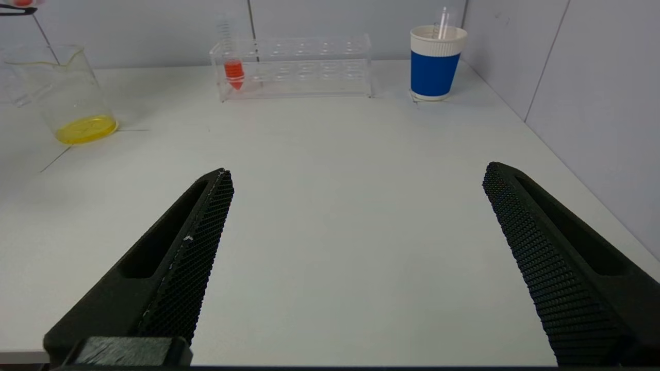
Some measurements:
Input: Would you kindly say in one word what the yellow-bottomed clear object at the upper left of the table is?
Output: Beaker
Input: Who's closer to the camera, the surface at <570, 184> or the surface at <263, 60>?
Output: the surface at <570, 184>
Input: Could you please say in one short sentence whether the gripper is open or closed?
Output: The gripper is open.
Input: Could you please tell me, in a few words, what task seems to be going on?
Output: Handling lab containers and liquids
